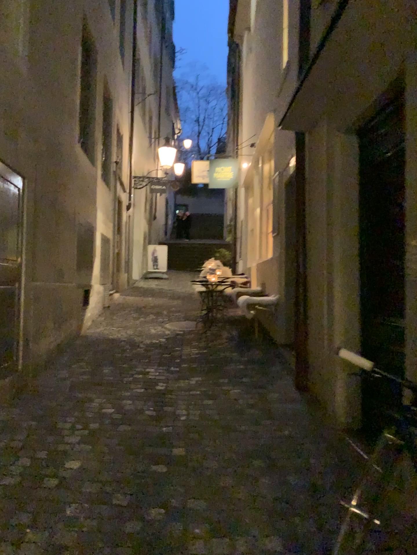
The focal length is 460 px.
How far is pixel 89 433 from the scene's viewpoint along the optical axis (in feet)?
9.76

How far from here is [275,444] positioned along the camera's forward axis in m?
2.93

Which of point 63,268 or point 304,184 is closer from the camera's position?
point 304,184

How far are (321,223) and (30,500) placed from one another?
9.19 ft

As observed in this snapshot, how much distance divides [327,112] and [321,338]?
1752 mm

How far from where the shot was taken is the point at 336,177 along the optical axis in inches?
136

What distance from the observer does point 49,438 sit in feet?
9.43

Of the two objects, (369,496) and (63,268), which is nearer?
(369,496)

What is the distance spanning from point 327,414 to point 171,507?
1578 millimetres

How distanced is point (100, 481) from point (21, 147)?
2.40 meters

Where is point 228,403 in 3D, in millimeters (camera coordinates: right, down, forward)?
(163, 1051, 3666)

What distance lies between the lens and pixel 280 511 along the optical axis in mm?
2199

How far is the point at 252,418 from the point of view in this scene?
132 inches

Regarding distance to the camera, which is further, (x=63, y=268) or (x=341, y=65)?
(x=63, y=268)

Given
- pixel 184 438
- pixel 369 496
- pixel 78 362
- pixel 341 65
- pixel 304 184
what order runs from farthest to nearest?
pixel 78 362 → pixel 304 184 → pixel 184 438 → pixel 341 65 → pixel 369 496

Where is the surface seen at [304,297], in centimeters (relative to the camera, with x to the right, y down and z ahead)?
(89, 24, 426)

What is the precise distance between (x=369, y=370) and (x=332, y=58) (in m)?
1.98

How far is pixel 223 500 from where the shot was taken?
2.30 metres

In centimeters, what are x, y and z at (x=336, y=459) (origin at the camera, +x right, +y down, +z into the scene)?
(76, 111, 272)

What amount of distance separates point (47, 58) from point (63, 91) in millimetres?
447

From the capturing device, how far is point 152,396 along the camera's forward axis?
148 inches

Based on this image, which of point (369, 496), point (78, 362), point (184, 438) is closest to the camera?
point (369, 496)

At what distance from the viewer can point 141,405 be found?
355cm
